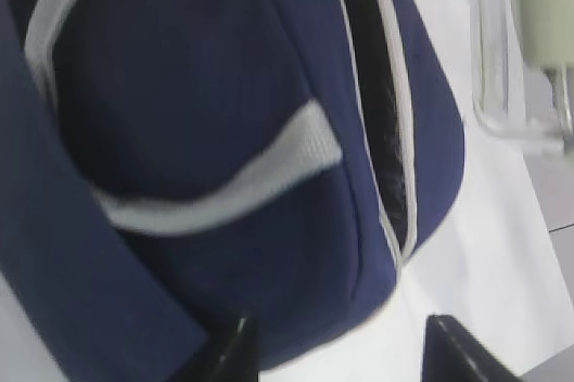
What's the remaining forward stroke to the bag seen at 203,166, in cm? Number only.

7.4

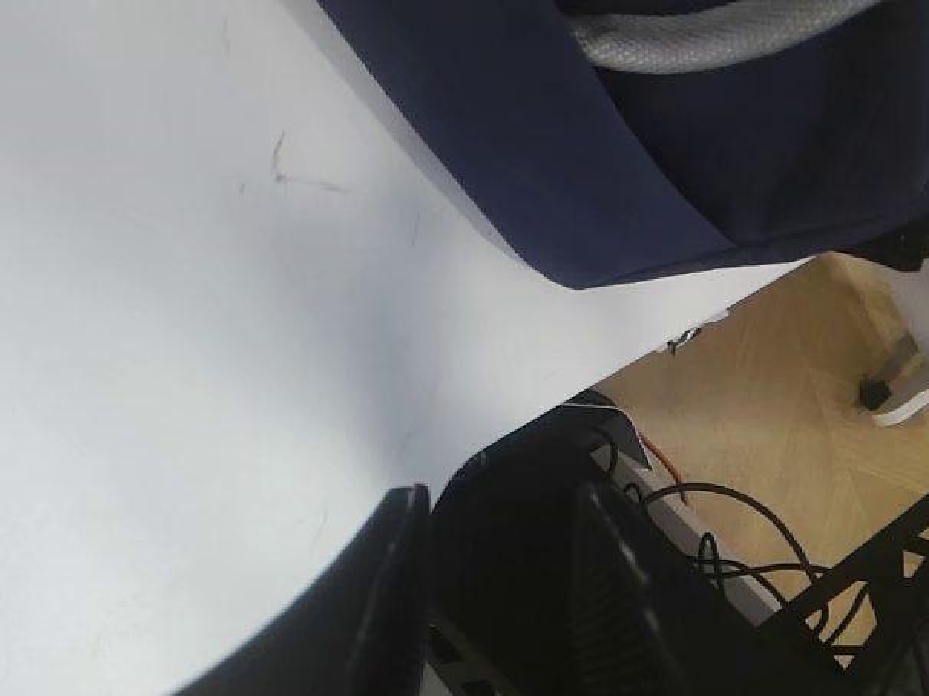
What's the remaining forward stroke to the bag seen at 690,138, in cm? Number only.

13.9

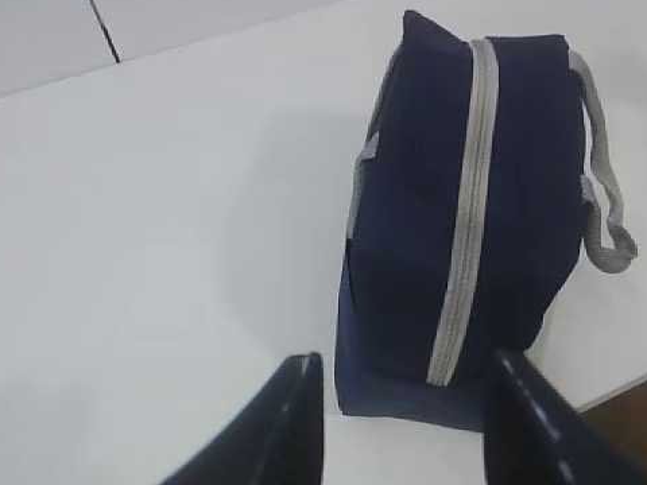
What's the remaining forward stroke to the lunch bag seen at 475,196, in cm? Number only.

24.0

